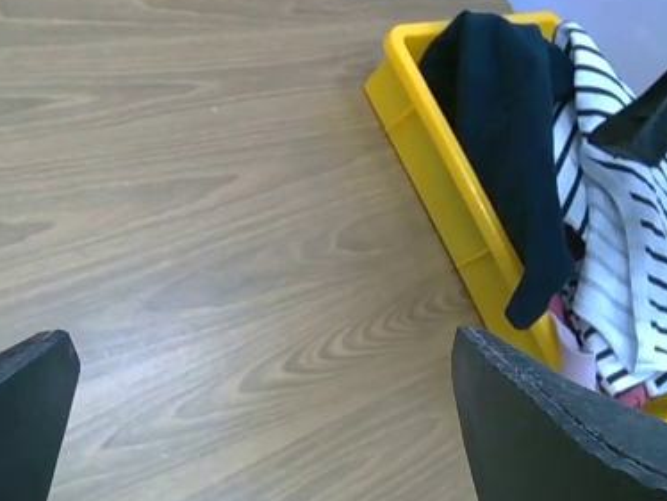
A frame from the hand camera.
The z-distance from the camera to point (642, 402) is 20.3 inches.
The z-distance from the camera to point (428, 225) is 22.5 inches.
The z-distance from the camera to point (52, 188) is 15.9 inches.
